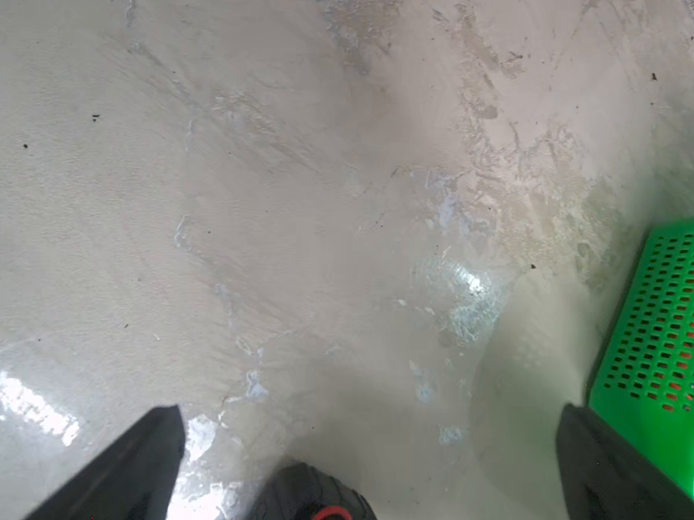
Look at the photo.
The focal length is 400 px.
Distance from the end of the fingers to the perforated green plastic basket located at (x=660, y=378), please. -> I'd put it at 276 millimetres.
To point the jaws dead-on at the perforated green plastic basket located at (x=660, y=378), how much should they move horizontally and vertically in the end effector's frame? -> The gripper should go 200 millimetres to the right and 138 millimetres down.
